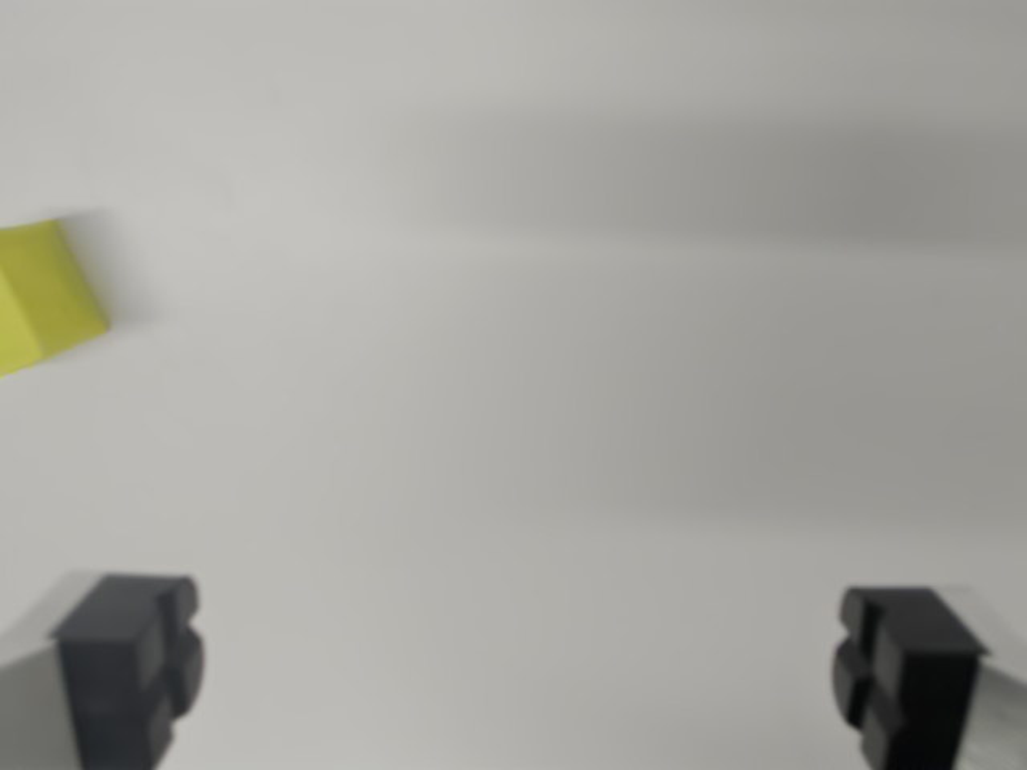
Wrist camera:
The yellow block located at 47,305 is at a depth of 0.334 m.
